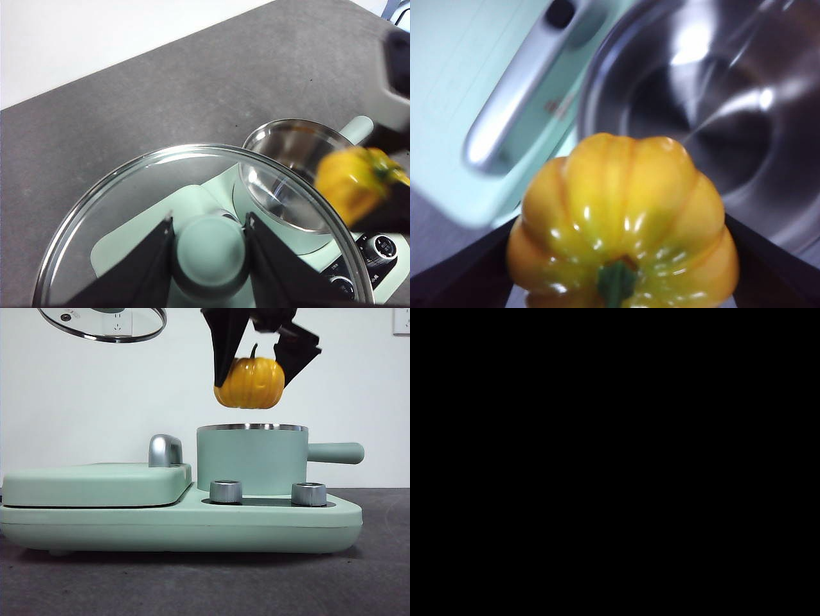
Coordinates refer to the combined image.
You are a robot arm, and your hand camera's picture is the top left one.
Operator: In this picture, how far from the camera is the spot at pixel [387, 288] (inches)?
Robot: The picture puts the spot at pixel [387, 288] at a depth of 14.0 in.
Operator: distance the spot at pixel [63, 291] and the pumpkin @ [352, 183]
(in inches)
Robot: A straight line from the spot at pixel [63, 291] to the pumpkin @ [352, 183] would be 15.0 in long.
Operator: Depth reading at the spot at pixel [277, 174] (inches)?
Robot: The scene depth at the spot at pixel [277, 174] is 6.8 in.
